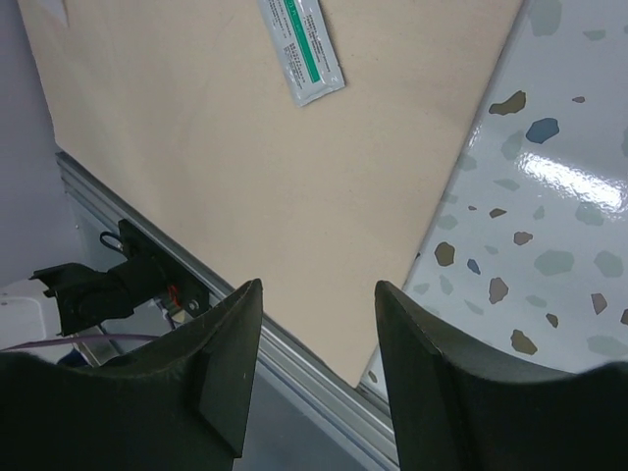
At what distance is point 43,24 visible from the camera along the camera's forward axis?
0.479 metres

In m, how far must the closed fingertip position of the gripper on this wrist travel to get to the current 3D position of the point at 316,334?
0.248

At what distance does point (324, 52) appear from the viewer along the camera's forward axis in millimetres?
252

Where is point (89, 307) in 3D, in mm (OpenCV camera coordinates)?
(-275, 78, 453)

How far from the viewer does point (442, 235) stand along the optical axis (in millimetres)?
261

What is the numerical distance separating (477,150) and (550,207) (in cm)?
5.1

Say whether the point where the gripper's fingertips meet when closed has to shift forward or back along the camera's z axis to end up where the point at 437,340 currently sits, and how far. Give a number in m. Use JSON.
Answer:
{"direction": "back", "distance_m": 0.063}

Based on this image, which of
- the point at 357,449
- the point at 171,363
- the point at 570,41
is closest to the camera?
the point at 171,363

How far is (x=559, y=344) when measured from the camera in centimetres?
24.0

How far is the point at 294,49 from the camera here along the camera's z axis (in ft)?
0.863

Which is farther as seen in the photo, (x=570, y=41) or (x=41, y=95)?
(x=41, y=95)

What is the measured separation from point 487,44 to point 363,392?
1.060ft

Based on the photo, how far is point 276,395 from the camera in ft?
1.636

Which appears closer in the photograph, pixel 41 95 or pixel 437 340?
pixel 437 340

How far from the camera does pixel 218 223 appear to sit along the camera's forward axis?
0.417 m

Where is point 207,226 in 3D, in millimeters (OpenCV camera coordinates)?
(-128, -17, 433)

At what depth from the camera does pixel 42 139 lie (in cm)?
61.7

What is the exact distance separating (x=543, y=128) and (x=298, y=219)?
19.7cm

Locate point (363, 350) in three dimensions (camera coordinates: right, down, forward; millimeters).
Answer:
(38, 100, 353)

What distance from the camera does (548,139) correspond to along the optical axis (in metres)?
0.200

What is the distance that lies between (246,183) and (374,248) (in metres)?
0.141

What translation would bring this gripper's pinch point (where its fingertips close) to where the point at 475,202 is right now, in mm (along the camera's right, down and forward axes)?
(96, -42, 88)

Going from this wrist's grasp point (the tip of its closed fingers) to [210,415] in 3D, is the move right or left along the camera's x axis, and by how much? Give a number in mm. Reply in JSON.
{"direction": "left", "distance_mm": 22}

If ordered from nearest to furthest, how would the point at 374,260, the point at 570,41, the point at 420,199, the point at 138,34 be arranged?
the point at 570,41, the point at 420,199, the point at 374,260, the point at 138,34

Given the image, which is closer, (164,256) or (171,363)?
(171,363)

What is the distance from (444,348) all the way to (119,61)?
0.467 meters

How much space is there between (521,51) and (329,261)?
8.08 inches
